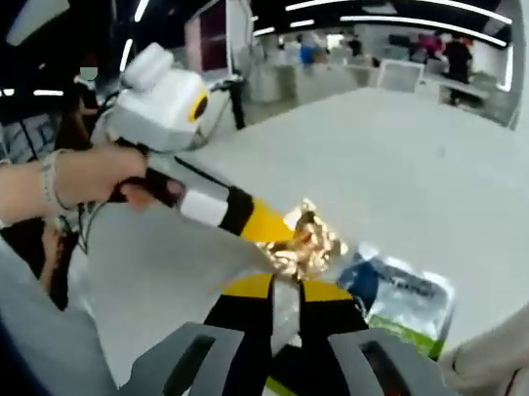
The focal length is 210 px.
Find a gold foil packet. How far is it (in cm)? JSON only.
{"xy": [300, 258], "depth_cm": 17.4}
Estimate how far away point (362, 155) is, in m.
0.352
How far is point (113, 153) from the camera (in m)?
0.114
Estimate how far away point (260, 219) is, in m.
0.154
